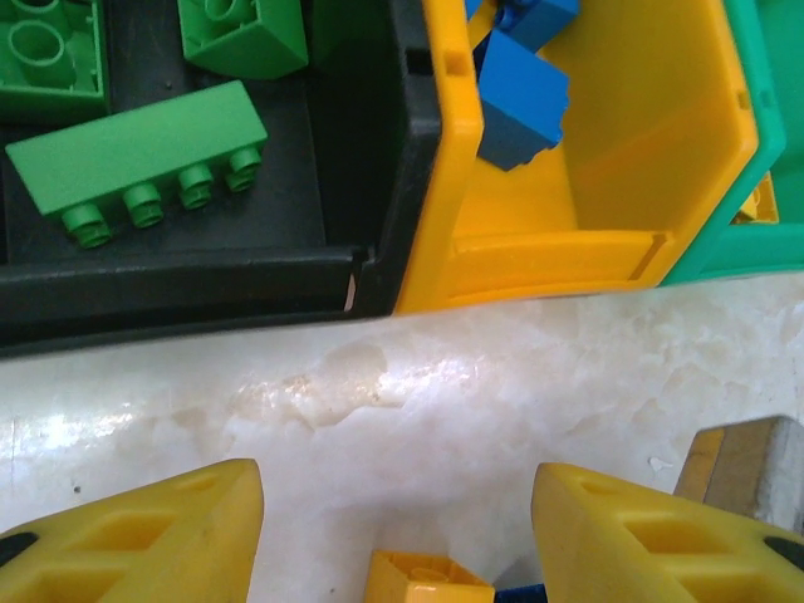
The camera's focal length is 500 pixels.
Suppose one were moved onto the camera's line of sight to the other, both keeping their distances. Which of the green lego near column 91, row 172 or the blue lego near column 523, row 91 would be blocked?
the blue lego
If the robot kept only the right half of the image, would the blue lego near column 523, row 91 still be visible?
yes
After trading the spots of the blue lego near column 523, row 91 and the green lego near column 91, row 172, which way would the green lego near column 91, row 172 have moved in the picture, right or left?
right
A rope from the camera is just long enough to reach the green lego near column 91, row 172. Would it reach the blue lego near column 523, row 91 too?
no
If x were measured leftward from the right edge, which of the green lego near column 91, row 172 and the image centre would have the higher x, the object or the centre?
the object
